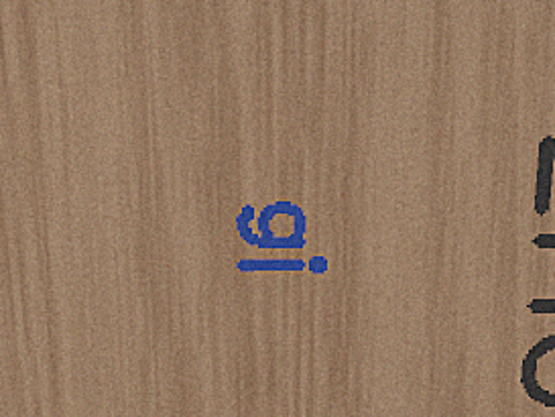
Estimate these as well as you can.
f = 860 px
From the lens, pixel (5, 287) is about 13 centimeters away.
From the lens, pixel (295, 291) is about 13 centimeters away.
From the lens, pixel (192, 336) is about 13 centimeters away.
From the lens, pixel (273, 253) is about 13 centimeters away.
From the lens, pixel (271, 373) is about 13 centimeters away.
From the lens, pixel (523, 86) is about 12 centimeters away.
